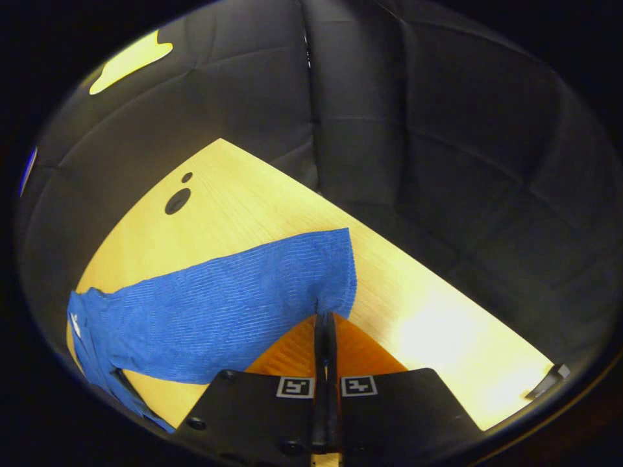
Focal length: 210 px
Input: So how far is the yellow tabletop at (269, 194) from the surface at (433, 214)?
A) 507 millimeters B) 257 millimeters
Output: A)
Input: So how far is the surface at (411, 208) from the surface at (190, 358)?
A) 1872 millimeters B) 3116 millimeters C) 675 millimeters D) 1124 millimeters
Output: C)
Input: So how far is the surface at (246, 224) from the surface at (429, 243)?
A) 1021 millimeters B) 1635 millimeters C) 637 millimeters
Output: C)
Input: So how far is the surface at (161, 205) from the surface at (299, 274)?
A) 197 millimeters B) 317 millimeters C) 510 millimeters D) 820 millimeters
Output: B)
Input: The yellow tabletop at (269, 194) vs the surface at (190, 358): is the first one nearer the camera?
A) No B) Yes
Output: A)
Input: How far does the surface at (429, 243) lie from the point of view of this shot?
A) 427 millimeters B) 643 millimeters
Output: B)
